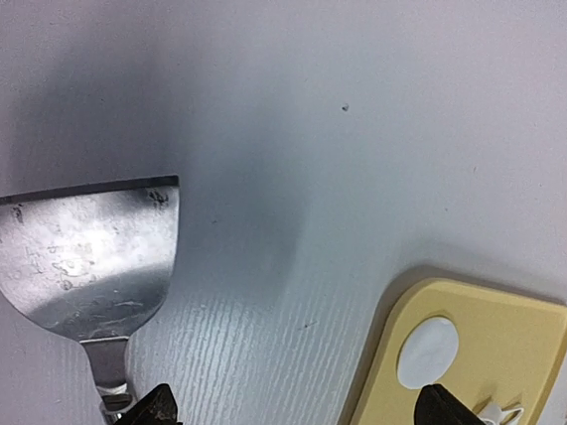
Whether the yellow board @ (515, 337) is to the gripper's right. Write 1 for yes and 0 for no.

1

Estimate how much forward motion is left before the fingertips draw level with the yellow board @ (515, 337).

~13.4 centimetres

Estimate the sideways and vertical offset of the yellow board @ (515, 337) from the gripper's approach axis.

right 19.7 centimetres, down 11.4 centimetres

